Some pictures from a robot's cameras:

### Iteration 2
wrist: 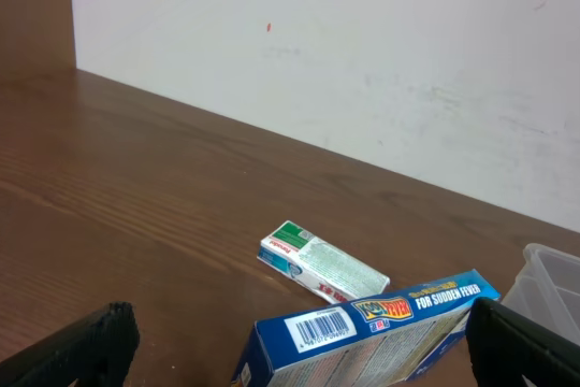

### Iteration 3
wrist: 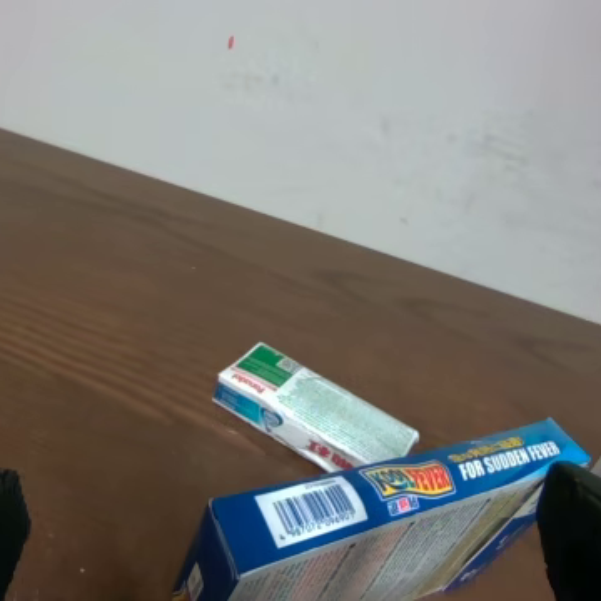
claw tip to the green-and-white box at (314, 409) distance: 235 millimetres.
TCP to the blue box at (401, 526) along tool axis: 60 millimetres.
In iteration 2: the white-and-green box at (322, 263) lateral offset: Right 27 millimetres.
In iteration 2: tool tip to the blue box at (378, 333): 103 millimetres.
